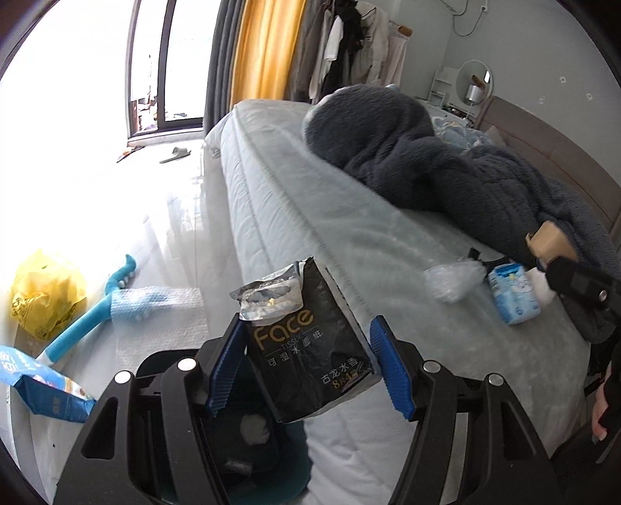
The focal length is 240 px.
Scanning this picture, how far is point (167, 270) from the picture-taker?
708 mm

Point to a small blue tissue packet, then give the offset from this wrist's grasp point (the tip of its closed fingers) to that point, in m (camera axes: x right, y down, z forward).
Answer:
(512, 291), offset (0.235, 0.005, 0.068)

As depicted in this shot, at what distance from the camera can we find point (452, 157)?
27.3 centimetres

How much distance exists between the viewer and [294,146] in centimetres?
45.0

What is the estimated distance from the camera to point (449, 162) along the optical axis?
0.912 feet

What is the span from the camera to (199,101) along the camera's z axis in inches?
64.46

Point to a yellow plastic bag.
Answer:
[46, 291]

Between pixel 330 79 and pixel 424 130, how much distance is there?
1.523 m

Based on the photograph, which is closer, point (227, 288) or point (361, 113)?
point (361, 113)

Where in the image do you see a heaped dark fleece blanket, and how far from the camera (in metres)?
[446, 166], 0.282 metres

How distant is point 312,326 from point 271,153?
0.413 meters

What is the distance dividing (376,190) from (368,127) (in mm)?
102

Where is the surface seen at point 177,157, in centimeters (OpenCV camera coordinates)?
(-89.5, -68.0, 134.6)

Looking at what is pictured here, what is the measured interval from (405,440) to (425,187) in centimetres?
32.3

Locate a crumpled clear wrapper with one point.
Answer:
(450, 280)

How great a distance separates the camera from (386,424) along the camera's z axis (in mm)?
138

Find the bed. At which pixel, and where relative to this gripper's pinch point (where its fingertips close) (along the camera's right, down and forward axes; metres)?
[271,186], offset (-0.056, -0.142, 0.220)

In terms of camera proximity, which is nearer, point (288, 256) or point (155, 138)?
point (288, 256)

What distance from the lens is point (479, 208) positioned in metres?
0.304

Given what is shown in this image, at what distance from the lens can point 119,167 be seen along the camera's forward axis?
1.204m

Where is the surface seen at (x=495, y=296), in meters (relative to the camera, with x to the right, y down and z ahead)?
(0.221, 0.047, 0.217)

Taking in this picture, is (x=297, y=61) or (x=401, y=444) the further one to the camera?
(x=297, y=61)

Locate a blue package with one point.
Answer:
(42, 384)
